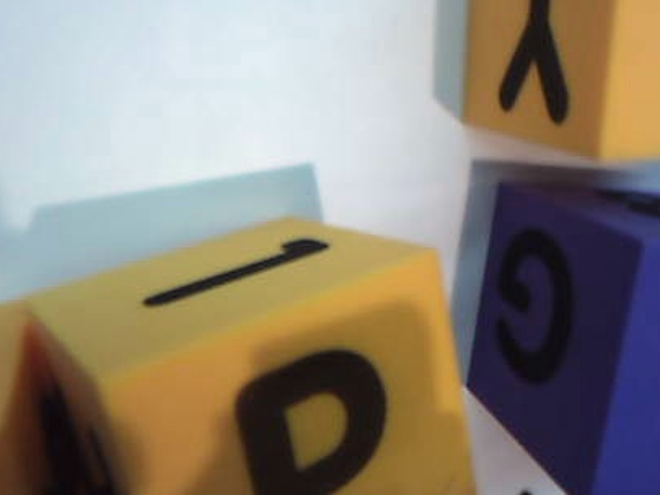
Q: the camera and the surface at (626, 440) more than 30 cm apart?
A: no
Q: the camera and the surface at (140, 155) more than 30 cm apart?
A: no
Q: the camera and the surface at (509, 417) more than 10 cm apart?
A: yes
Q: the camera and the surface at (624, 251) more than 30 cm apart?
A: no
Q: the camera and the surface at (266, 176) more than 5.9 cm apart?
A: yes
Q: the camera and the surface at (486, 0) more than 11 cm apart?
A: yes
